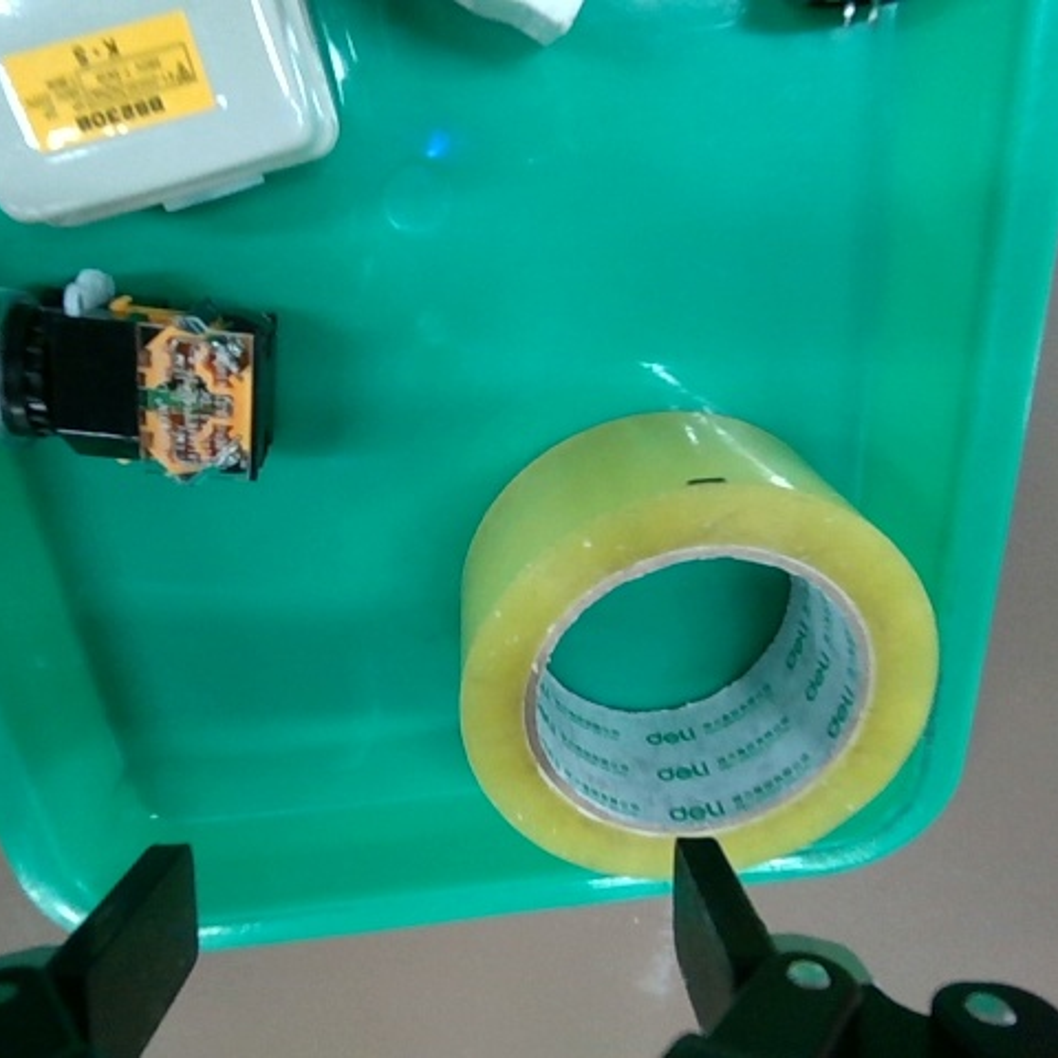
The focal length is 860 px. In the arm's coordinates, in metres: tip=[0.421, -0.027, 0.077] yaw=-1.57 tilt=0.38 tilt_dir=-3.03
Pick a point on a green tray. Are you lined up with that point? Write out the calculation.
Green tray: at (765, 214)
Going straight down, the gripper lands at: (440, 640)
Offset right in the image ≈ 0.077 m
Offset up in the image ≈ 0.107 m
Image right, in the arm's axes = (cos(yaw), sin(yaw)) = (cos(-1.57), sin(-1.57)) = (0.001, -1.000)
Image up, in the arm's axes = (-sin(yaw), cos(yaw)) = (1.000, 0.001)
Move = offset right * image right + offset up * image up = 0.077 * (0.001, -1.000) + 0.107 * (1.000, 0.001) = (0.107, -0.077) m
New position = tip + move = (0.421, -0.027) + (0.107, -0.077) = (0.528, -0.104) m
Distance to move = sqrt(0.107^2 + (-0.077)^2) = 0.132 m
Lined up (within 0.02 m)? 0.132 >= 0.02, so no
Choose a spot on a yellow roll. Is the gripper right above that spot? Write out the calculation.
Yellow roll: at (765, 761)
Going straight down, the gripper lands at: (440, 640)
Offset right in the image ≈ 0.084 m
Offset up in the image ≈ -0.025 m
Image right, in the arm's axes = (cos(yaw), sin(yaw)) = (cos(-1.57), sin(-1.57)) = (0.001, -1.000)
Image up, in the arm's axes = (-sin(yaw), cos(yaw)) = (1.000, 0.001)
Move = offset right * image right + offset up * image up = 0.084 * (0.001, -1.000) + (-0.025) * (1.000, 0.001) = (-0.025, -0.084) m
New position = tip + move = (0.421, -0.027) + (-0.025, -0.084) = (0.396, -0.111) m
Distance to move = sqrt((-0.025)^2 + (-0.084)^2) = 0.088 m
Lined up (within 0.02 m)? 0.088 >= 0.02, so no
